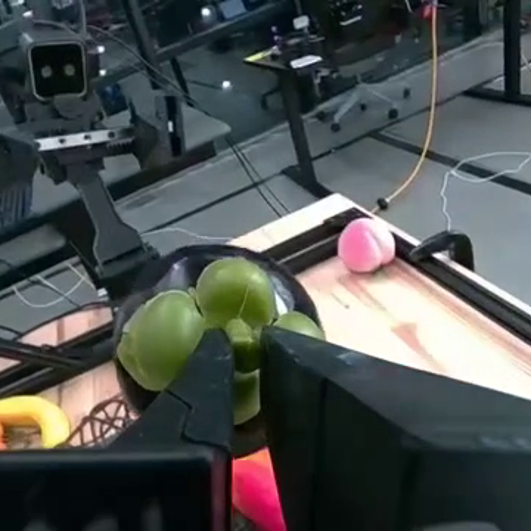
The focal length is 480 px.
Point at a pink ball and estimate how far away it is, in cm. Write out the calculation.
Pixel: (366, 241)
Endpoints: (338, 245), (394, 245)
Size in pixels = 394 - 338 = 56 px
Real size ~ 7.7 cm
Distance = focal length * real size / size in pixels = 480 * 7.7 / 56 = 66.0 cm
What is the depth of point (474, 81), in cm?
339.8
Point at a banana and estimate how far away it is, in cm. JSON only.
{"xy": [18, 410], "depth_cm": 65.1}
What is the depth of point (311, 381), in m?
0.07
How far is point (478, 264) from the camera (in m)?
1.88
